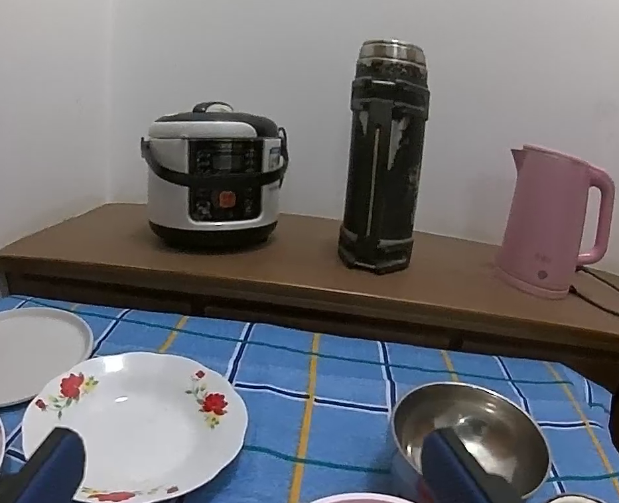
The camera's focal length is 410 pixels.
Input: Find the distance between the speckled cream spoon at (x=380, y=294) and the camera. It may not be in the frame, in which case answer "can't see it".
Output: can't see it
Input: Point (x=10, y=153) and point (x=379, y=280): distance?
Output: 62.9 cm
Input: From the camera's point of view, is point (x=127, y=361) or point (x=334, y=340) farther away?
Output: Point (x=334, y=340)
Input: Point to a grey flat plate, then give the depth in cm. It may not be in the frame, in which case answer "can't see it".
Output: (x=9, y=355), 34.6 cm
